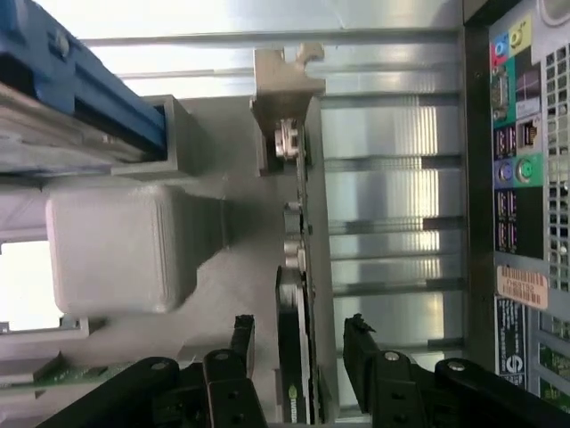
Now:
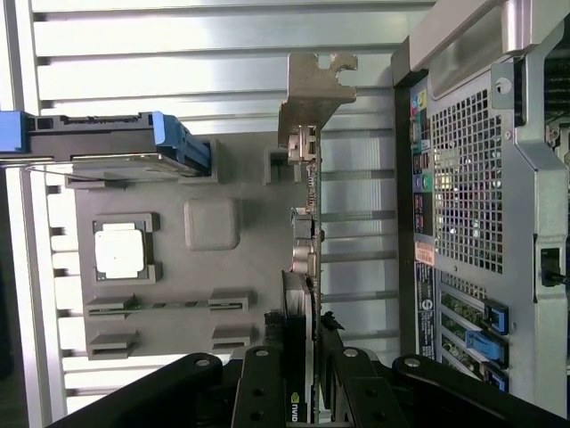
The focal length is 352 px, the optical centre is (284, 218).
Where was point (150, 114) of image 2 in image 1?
out of view
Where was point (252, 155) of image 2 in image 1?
[239, 131]
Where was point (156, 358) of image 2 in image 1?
out of view
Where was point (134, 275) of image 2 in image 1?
[55, 323]
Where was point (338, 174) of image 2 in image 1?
[373, 161]
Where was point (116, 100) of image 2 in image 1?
hidden
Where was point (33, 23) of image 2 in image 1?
out of view
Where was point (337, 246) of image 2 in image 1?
[370, 271]
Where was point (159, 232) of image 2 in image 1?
hidden
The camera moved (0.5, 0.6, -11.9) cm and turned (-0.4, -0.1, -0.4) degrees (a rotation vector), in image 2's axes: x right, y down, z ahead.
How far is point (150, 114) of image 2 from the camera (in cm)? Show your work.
In image 1: out of view, so can't triangulate
Depth by eye ≈ 17.8 cm
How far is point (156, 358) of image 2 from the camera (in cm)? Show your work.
In image 1: out of view, so can't triangulate
Depth by eye ≈ 34.2 cm
